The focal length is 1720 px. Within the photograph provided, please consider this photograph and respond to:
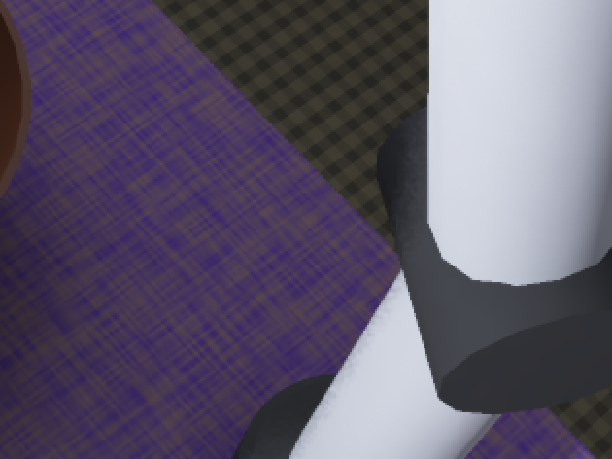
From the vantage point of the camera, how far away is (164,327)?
2.076 ft

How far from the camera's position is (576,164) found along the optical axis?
0.357 meters

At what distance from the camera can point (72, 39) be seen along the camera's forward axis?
2.251 ft

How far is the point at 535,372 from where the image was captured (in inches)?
17.06

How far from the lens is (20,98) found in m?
0.595
